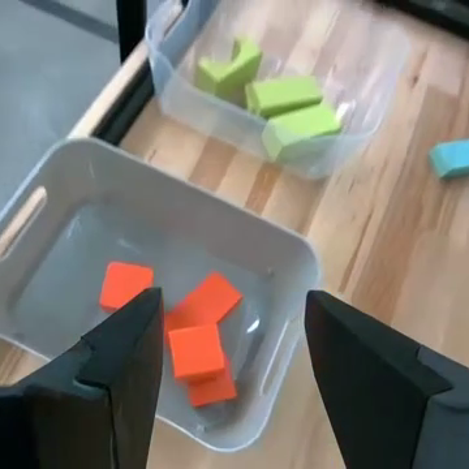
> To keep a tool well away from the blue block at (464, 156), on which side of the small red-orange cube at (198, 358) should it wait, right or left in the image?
left
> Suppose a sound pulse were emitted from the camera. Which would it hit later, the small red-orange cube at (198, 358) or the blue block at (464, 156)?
the blue block
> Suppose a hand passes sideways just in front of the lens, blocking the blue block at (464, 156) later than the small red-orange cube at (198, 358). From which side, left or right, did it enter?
left
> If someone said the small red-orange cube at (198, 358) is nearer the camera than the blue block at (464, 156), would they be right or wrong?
right
